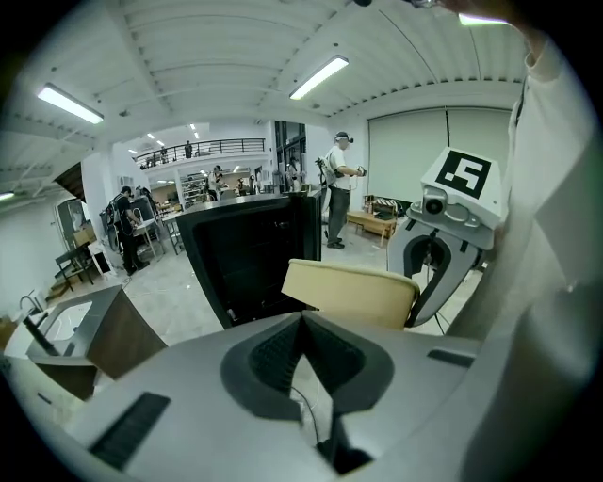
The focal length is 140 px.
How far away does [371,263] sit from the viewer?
192.7 centimetres

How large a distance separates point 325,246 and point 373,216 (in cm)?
116.7

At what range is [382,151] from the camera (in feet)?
8.405

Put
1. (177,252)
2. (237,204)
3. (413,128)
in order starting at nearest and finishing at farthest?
(237,204)
(413,128)
(177,252)

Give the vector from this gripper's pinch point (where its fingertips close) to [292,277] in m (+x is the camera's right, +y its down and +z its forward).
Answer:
(-0.017, -0.011, 0.050)

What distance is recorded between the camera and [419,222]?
0.130 metres

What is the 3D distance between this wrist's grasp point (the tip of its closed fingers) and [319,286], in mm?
26

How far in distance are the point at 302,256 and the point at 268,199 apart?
0.258 metres

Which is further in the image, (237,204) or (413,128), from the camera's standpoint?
(413,128)

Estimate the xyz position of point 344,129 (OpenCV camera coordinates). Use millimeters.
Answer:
(1094, -2792, 2947)

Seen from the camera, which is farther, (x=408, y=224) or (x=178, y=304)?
(x=178, y=304)

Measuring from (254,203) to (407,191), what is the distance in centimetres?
319.8

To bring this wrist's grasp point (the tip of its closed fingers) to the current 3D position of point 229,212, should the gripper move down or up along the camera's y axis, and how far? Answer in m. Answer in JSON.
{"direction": "up", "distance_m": 0.131}

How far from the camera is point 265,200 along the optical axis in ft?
1.336

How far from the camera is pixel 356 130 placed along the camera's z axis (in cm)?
271.0

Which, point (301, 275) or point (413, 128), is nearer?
point (301, 275)

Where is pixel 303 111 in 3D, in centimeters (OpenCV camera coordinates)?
(8.0, -323.2, 282.9)

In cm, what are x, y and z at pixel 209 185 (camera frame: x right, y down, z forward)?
(-282.7, -170.7, 382.8)

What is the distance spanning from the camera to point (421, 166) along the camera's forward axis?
79.31 inches

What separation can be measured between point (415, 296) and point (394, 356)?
8.7 cm

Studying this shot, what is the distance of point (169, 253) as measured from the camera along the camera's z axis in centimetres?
242.9

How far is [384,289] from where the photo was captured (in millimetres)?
97

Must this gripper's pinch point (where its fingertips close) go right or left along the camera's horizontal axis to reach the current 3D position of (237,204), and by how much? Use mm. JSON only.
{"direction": "left", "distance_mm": 180}

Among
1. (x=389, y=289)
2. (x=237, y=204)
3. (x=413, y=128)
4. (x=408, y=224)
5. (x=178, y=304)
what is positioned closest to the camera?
(x=389, y=289)

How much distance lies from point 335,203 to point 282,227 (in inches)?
68.46

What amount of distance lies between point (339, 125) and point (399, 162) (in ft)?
6.003

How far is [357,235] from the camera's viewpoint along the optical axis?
286.9 centimetres
